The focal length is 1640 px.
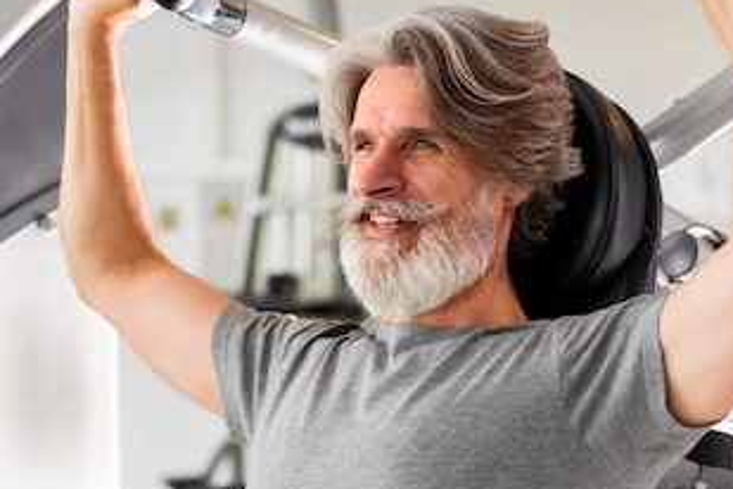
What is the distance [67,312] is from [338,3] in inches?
143

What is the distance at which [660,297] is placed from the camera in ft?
4.79

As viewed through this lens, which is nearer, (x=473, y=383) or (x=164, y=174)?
(x=473, y=383)

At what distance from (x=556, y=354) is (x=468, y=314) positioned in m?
0.20

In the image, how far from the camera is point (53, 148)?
82.6 inches

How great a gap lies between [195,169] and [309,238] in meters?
0.62

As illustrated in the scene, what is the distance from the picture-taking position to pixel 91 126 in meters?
1.86

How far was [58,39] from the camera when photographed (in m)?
2.05

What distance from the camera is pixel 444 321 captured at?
1.70 metres

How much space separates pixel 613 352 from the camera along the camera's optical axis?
1478 millimetres

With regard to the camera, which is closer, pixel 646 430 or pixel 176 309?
pixel 646 430

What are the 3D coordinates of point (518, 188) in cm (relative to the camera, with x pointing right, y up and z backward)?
(16, 6, -172)

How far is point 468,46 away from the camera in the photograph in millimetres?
1699

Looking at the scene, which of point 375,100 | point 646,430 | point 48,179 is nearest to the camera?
point 646,430

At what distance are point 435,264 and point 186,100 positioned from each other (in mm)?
4292

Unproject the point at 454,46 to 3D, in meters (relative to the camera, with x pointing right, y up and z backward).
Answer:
(0.09, 0.20, -1.69)

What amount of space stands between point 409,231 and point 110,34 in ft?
1.44

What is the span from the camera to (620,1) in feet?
17.8

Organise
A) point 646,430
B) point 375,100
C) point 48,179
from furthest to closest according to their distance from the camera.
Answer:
point 48,179 > point 375,100 > point 646,430

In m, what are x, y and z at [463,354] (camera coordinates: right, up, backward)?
(0.09, -0.11, -1.60)

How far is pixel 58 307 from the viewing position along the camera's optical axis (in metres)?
2.19

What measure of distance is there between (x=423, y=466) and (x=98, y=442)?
886 millimetres

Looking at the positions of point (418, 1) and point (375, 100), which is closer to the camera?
point (375, 100)
